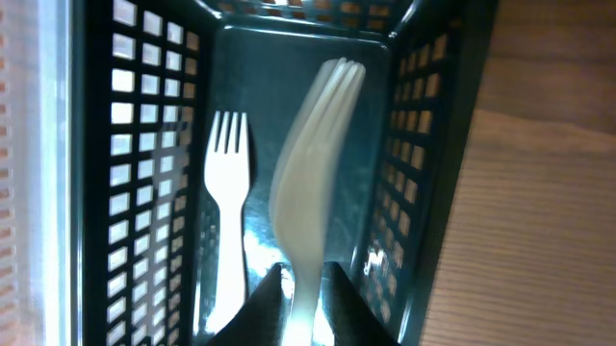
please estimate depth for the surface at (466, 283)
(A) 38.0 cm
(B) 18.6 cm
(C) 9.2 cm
(B) 18.6 cm

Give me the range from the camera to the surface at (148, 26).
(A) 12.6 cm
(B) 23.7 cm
(A) 12.6 cm

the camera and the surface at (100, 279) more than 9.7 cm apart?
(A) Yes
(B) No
(A) Yes

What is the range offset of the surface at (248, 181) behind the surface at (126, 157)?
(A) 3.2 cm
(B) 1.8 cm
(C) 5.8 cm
(C) 5.8 cm

